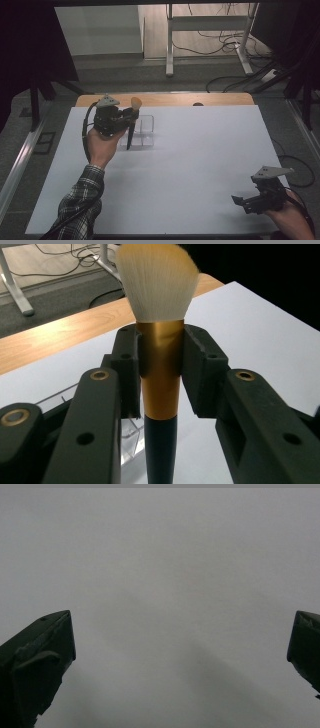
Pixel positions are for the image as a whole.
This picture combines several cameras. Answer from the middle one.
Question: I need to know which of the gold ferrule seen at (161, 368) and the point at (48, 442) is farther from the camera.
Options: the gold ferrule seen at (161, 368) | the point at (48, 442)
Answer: the gold ferrule seen at (161, 368)

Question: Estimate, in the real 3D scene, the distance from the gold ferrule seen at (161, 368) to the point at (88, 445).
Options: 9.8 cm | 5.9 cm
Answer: 5.9 cm

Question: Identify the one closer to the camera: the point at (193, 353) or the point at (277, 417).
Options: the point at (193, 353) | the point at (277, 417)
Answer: the point at (277, 417)

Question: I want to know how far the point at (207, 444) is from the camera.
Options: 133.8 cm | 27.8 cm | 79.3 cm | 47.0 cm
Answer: 27.8 cm

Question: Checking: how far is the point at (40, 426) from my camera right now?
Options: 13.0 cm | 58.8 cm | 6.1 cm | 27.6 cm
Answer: 6.1 cm

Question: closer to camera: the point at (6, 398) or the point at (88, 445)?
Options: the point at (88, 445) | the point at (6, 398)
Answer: the point at (88, 445)

